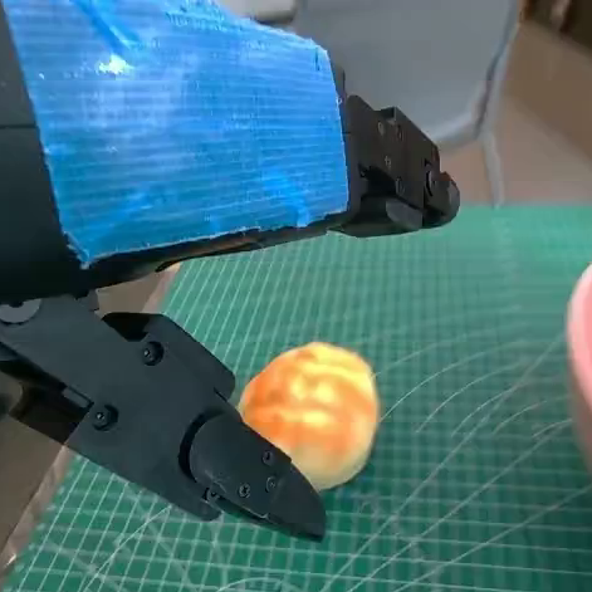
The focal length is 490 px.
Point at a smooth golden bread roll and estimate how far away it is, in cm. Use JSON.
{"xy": [313, 401], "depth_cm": 23.8}
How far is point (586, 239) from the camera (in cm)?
38.5
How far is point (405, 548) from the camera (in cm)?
23.0
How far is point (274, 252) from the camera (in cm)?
41.0
